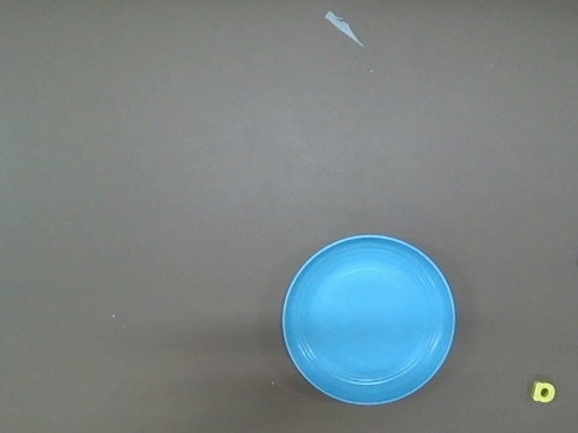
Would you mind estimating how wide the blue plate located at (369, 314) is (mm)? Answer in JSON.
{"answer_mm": 197}

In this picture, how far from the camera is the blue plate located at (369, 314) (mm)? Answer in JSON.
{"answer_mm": 565}

